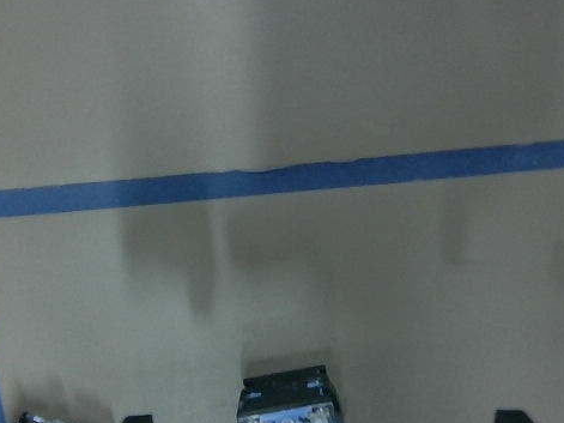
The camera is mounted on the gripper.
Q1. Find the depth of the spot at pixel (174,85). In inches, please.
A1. 7.8 in.

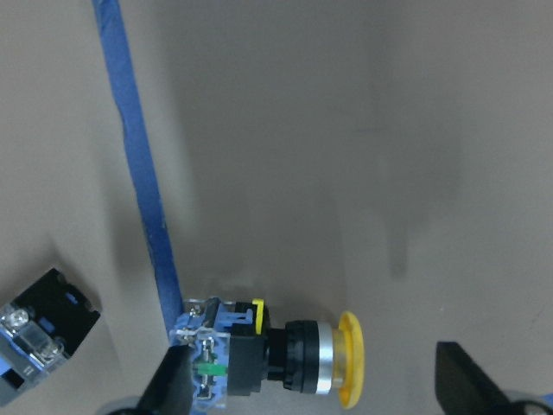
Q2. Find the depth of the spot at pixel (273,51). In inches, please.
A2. 6.2 in.

